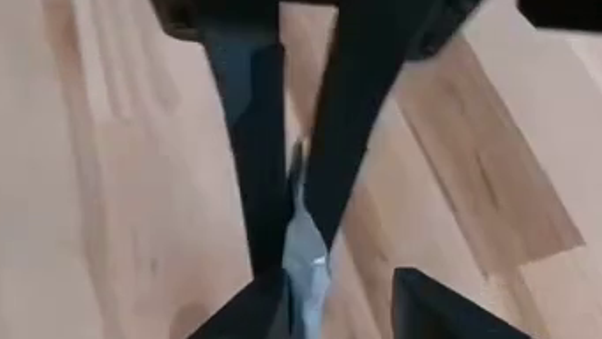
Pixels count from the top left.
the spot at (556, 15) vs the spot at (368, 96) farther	The spot at (556, 15).
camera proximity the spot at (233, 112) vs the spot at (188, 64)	The spot at (233, 112).
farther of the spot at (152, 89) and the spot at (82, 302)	The spot at (152, 89).
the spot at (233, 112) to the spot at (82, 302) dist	13.4 cm.
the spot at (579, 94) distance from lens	25.2 cm.
